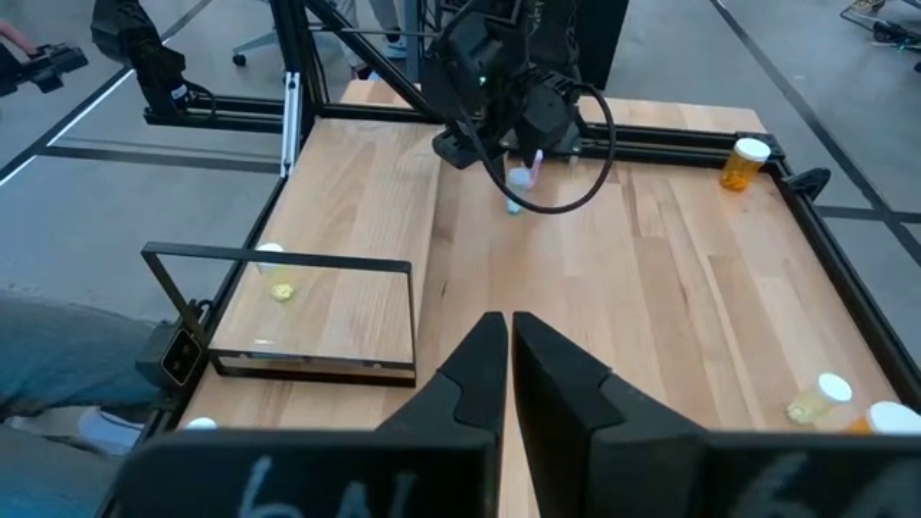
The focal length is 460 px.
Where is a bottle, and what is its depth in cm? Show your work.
Location: (750, 156)
Opposite edges: (732, 190), (757, 140)
Apparent size = sqrt((757 - 732)^2 + (190 - 140)^2) = 56 px
Physical size: about 7.7 cm
Distance from the camera = focal length * physical size / apparent size = 460 * 7.7 / 56 = 63.2 cm
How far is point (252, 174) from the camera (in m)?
2.128
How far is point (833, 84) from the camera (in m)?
2.913
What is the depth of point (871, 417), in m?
0.397
